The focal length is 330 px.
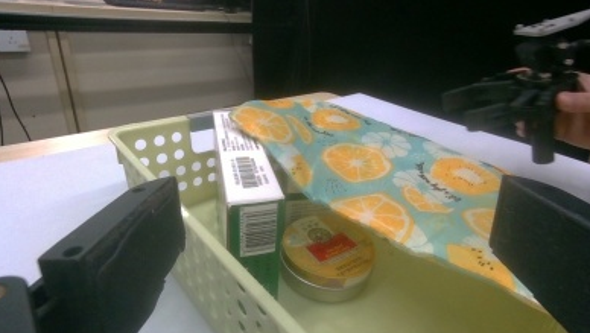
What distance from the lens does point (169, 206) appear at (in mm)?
84

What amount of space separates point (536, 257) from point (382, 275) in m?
0.190

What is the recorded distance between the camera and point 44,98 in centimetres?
128.2

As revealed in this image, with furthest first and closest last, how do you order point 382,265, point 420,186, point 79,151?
1. point 79,151
2. point 382,265
3. point 420,186

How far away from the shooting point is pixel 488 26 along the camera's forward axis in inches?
32.68

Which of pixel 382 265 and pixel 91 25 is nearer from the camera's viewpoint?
pixel 382 265

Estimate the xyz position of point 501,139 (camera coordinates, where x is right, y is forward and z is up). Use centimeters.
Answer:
(36.6, 57.2, 4.9)

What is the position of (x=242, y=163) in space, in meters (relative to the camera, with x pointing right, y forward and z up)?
(-0.031, 0.198, 0.002)

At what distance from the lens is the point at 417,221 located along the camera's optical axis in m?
0.191

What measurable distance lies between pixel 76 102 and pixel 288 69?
3.027 feet

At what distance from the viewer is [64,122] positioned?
1359 millimetres

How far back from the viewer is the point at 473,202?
21.1cm

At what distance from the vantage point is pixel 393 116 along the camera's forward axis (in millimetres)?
615

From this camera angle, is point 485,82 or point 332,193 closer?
point 332,193

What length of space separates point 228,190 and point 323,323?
0.364 feet

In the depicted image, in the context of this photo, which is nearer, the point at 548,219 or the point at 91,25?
the point at 548,219

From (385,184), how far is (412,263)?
8.7cm

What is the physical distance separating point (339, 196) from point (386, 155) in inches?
2.81

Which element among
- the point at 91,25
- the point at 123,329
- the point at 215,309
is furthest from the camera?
the point at 91,25

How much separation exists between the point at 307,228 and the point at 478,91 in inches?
11.96

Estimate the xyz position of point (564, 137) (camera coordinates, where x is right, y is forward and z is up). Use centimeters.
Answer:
(31.4, 37.2, 3.4)

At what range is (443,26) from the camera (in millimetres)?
939

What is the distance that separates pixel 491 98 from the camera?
39.6cm
